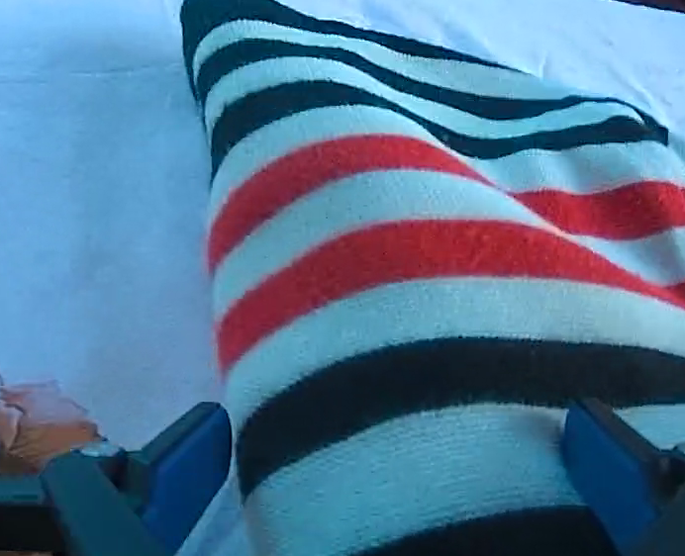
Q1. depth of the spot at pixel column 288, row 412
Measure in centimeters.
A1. The depth is 15.0 centimeters.

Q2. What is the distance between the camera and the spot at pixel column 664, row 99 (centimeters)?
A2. It's about 42.4 centimeters away.

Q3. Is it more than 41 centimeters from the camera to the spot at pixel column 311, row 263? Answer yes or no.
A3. no

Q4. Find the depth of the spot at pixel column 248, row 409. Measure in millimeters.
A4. Around 156 millimeters.

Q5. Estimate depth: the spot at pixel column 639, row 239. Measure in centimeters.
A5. 23.3 centimeters or so.

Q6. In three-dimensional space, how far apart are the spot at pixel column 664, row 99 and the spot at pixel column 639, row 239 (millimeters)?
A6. That's roughly 239 millimeters.

